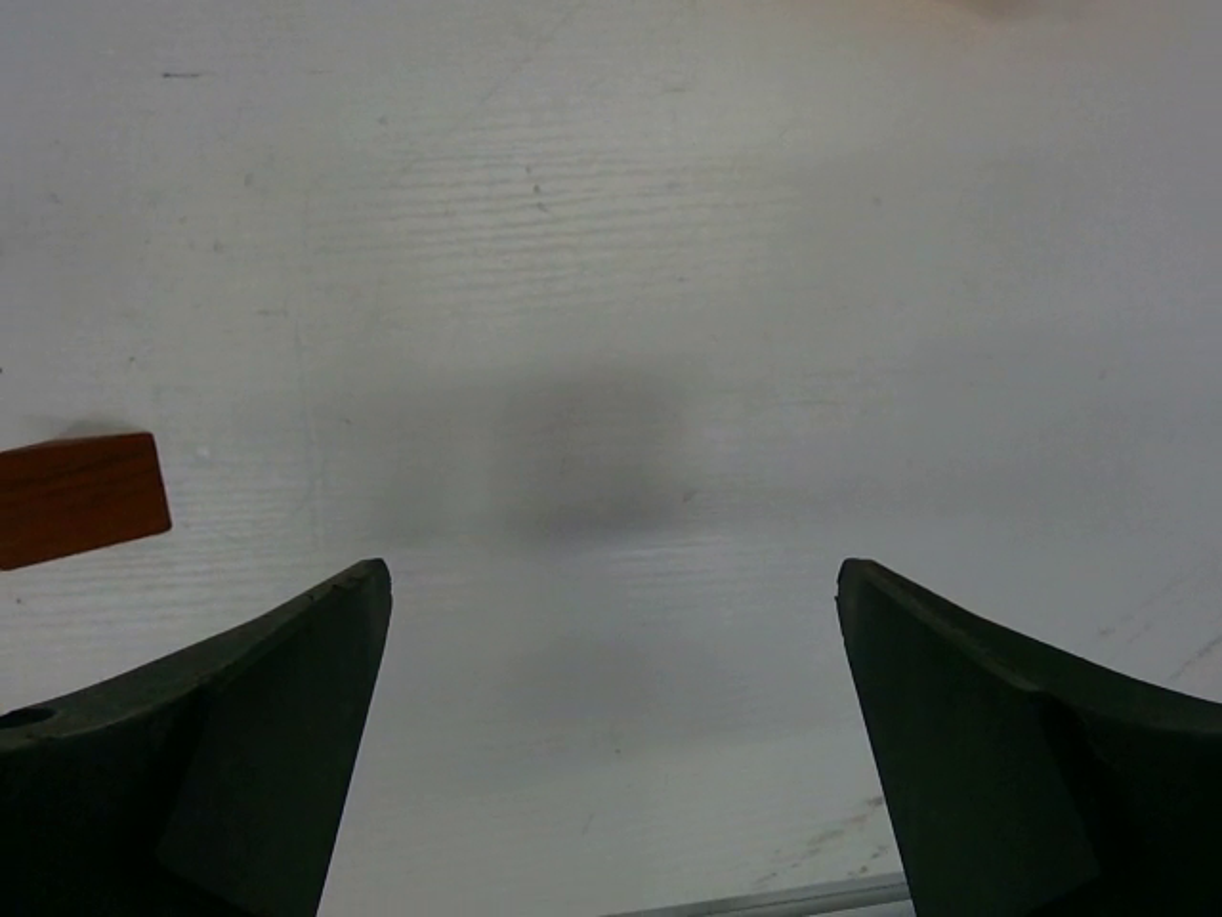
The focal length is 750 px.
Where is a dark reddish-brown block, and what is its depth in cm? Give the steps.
Pixel: (73, 495)
Endpoints: (64, 440), (87, 551)
Span in pixels = √((87 − 64)² + (551 − 440)²) = 113 px
True span ≈ 3.0 cm
Distance = focal length × true span / span in pixels = 750 × 3.0 / 113 = 19.9 cm
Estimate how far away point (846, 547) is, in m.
0.228
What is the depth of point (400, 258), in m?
0.199
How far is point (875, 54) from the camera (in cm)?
20.1
